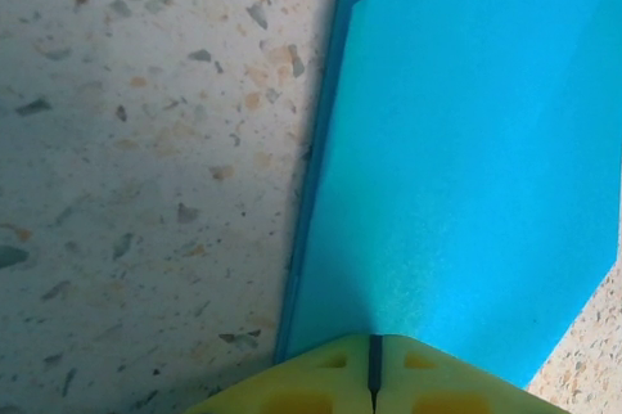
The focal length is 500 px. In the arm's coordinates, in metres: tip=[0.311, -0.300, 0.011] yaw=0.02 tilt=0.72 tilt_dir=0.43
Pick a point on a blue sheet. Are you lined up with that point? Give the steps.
Blue sheet: pixel (462, 207)
Where the gripper would land, going straight down: (366, 355)
Gap right in the image ≈ 0.023 m
Gap up in the image ≈ 0.026 m
Image right, in the arm's axes = (cos(yaw), sin(yaw)) = (cos(0.02), sin(0.02)) = (1.000, 0.020)
Image up, in the arm's axes = (-sin(yaw), cos(yaw)) = (-0.020, 1.000)
Move = gap right × image right + gap up × image up = 0.023 × (1.000, 0.020) + 0.026 × (-0.020, 1.000) = (0.022, 0.026) m
New position = tip + move = (0.311, -0.300) + (0.022, 0.026) = (0.333, -0.274) m
Length of the move = √(0.022² + 0.026²) = 0.034 m
Lined up (within 0.02 m)? 0.034 ≥ 0.02, so no
